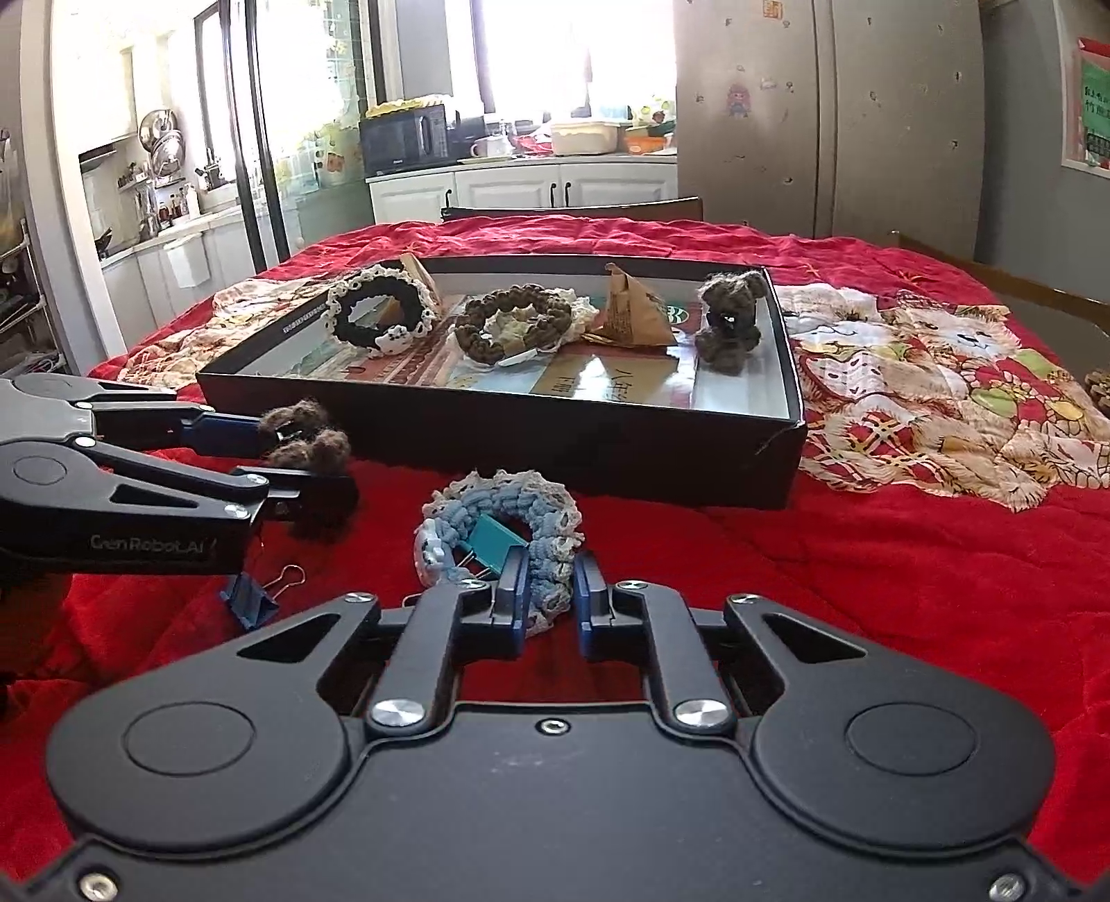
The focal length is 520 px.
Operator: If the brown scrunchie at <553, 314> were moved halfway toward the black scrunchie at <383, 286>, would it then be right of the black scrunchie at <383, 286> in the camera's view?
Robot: yes
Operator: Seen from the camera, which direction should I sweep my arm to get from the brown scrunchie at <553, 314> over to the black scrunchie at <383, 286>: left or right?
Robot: left
